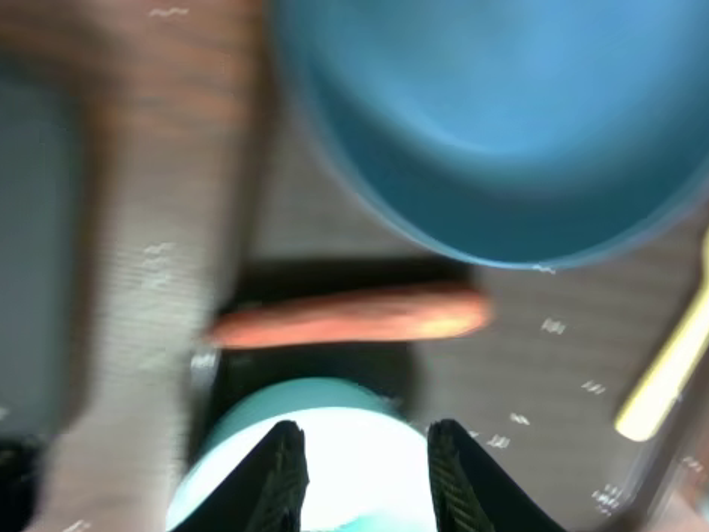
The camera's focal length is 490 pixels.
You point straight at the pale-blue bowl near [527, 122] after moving 8 centimeters to the right and 3 centimeters up.
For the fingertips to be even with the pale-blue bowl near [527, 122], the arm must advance 16 centimeters.
